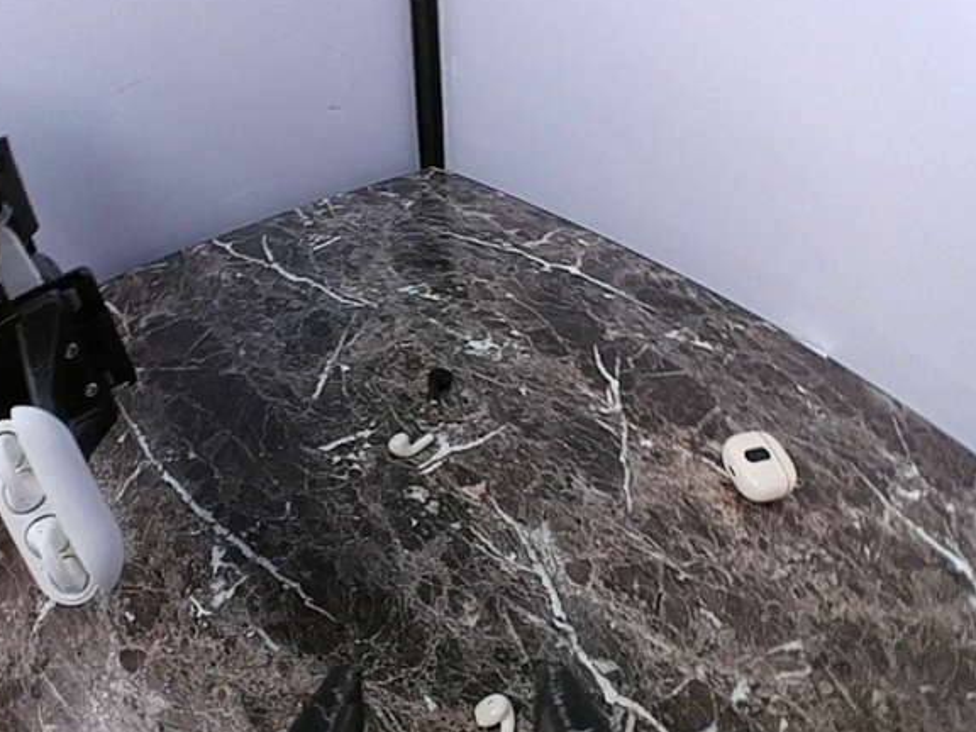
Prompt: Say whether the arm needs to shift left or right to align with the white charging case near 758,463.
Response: right

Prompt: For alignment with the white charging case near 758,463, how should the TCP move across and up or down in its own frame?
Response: 19.8 cm to the right, 9.5 cm down

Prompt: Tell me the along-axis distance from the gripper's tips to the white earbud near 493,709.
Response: approx. 9.5 cm

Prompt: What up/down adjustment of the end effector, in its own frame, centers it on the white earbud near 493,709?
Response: 14.9 cm down

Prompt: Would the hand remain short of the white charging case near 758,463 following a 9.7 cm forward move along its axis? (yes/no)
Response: yes

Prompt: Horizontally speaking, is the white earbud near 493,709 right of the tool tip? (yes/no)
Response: yes

